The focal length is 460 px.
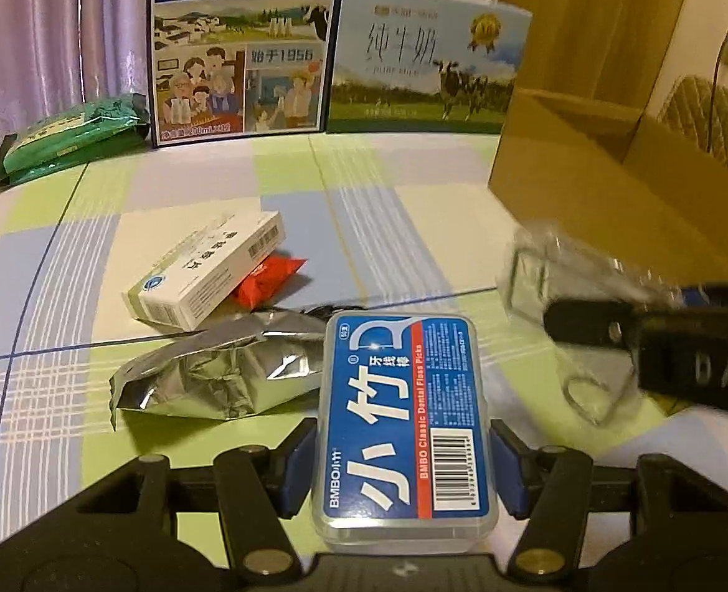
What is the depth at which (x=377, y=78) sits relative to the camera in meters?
0.557

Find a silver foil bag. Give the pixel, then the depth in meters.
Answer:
(209, 378), 0.254 meters

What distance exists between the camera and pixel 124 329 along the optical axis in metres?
0.314

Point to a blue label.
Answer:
(401, 415)

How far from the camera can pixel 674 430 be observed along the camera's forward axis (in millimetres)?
289

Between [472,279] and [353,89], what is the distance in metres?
0.316

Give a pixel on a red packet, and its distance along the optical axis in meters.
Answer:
(268,285), 0.341 meters

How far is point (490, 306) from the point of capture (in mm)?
377

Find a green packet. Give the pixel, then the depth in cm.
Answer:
(69, 135), 46.0 cm

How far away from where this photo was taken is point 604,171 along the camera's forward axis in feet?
1.103

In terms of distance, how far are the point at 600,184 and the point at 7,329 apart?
1.645ft

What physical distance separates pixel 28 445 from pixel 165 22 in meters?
0.440

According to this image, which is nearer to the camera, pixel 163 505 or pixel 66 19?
pixel 163 505

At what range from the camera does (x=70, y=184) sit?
17.79 inches

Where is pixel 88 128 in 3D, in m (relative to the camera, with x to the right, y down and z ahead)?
(-0.338, -0.204, 0.468)

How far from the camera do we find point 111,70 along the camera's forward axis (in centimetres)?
115.3

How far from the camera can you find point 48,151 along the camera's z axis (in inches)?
17.84

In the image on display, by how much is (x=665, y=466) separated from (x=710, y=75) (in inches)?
41.24

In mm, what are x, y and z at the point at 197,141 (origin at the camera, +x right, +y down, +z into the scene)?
(-213, -194, 539)

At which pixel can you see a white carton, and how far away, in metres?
(206, 272), 0.304 metres

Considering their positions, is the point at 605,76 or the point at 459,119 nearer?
the point at 459,119

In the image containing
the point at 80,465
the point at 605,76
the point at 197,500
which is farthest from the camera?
the point at 605,76
